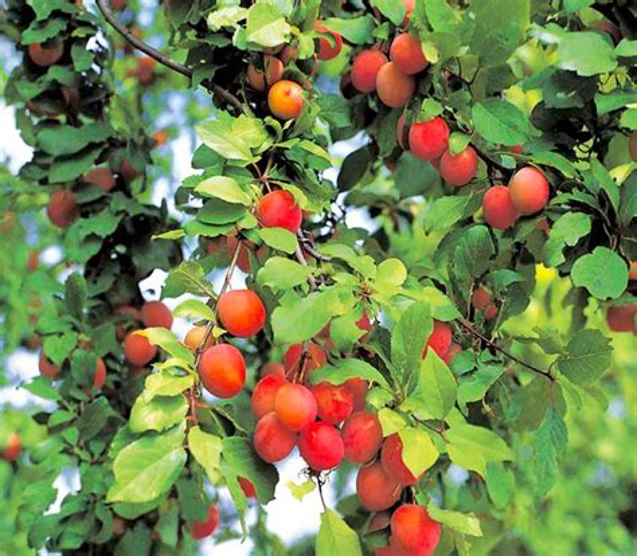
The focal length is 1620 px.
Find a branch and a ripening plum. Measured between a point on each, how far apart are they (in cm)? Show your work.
Branch: pixel (504, 351), depth ≈ 104.6 cm
Ripening plum: pixel (222, 371), depth ≈ 91.5 cm
Offset in the image plane ≈ 17.5 cm
Depth offset = 104.6 − 91.5 = 13.1 cm
Distance = √(offset in the image plane² + depth offset²) = √(17.5² + 13.1²) = 21.9 cm
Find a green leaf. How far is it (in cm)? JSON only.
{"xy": [548, 450], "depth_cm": 104.2}
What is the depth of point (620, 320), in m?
1.226
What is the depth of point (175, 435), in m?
0.880
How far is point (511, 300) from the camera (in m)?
1.099
